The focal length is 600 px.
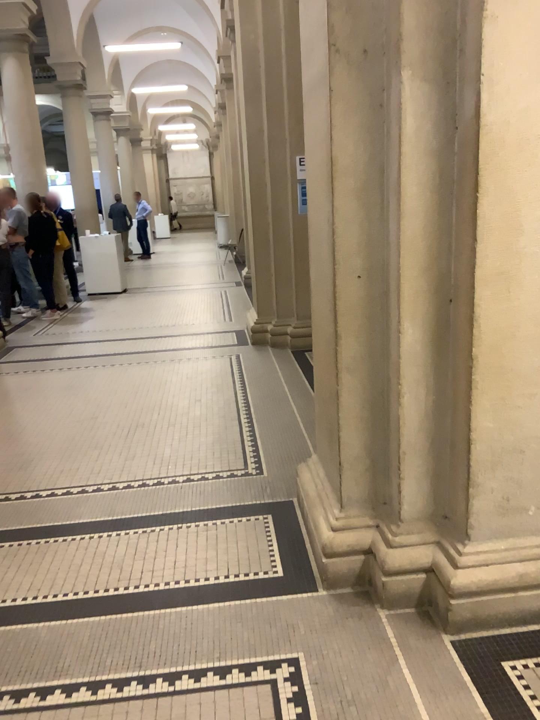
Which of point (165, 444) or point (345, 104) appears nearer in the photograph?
point (345, 104)

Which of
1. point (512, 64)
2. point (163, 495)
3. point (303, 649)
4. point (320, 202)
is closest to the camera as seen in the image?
point (512, 64)

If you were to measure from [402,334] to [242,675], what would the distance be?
122cm

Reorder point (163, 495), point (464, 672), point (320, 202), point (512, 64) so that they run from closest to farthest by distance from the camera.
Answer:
point (512, 64) → point (464, 672) → point (320, 202) → point (163, 495)

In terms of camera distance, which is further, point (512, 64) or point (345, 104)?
point (345, 104)

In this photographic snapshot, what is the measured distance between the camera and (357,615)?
2.15 metres

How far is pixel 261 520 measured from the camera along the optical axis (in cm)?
283

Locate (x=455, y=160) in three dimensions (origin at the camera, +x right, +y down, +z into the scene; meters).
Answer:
(0.57, -0.61, 1.85)

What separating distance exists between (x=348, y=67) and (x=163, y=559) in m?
2.03

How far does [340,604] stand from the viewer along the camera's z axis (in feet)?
7.27

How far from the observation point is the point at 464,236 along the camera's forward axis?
182 cm

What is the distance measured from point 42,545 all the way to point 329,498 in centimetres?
133

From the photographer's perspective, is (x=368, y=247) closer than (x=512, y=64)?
No

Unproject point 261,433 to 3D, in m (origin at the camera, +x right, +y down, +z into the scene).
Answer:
(-0.06, 0.48, 3.86)

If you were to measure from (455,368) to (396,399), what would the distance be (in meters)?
0.26

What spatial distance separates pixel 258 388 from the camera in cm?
477

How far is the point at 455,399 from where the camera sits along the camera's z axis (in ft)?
6.65

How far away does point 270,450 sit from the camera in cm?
359

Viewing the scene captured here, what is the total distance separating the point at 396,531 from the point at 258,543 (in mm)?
676

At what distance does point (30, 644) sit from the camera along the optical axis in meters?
2.11

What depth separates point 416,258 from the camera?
1.96m

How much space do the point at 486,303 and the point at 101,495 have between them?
225cm

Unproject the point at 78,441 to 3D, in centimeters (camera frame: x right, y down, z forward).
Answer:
(-126, 55, 393)
